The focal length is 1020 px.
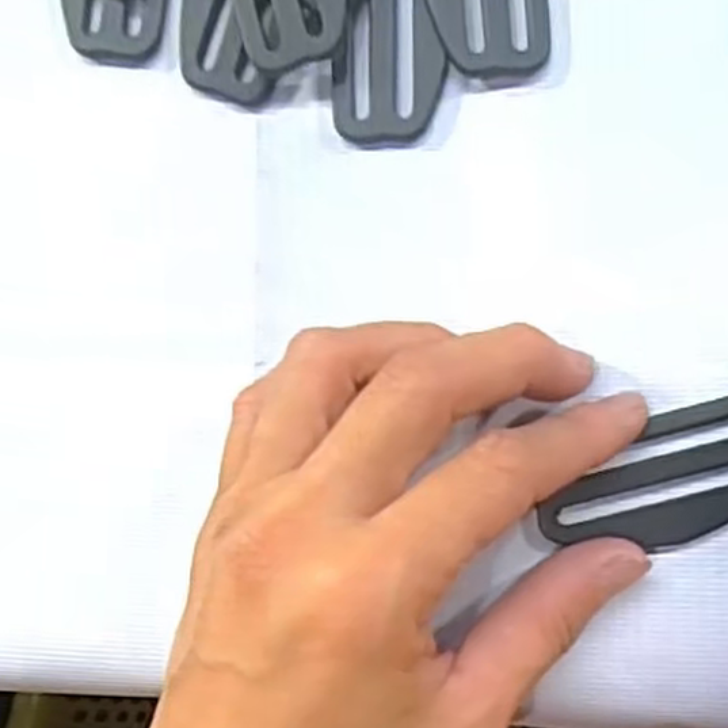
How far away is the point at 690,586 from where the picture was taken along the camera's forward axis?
0.723ft

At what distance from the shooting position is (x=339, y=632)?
0.181m

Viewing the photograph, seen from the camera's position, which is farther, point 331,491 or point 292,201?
point 292,201

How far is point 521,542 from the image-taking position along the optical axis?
0.230 m

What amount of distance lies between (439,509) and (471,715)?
0.044 metres

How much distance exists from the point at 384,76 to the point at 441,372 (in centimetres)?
8.3

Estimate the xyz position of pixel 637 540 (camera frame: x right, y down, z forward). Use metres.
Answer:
(0.062, 0.040, 0.223)

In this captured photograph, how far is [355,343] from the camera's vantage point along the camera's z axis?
0.697 feet

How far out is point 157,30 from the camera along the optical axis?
26.3 centimetres

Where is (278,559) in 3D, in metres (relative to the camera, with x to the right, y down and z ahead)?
(-0.016, 0.036, 0.188)

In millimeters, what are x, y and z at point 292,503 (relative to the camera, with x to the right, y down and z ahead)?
(-13, 27, 193)

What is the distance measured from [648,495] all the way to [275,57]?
0.130 metres

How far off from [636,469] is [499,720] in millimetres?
65

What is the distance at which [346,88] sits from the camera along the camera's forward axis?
250mm

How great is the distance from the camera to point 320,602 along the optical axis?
18.2cm

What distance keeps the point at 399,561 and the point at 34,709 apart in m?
0.231

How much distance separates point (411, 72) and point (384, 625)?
0.432ft

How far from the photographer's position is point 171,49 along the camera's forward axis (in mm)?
262

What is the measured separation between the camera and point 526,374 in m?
0.213
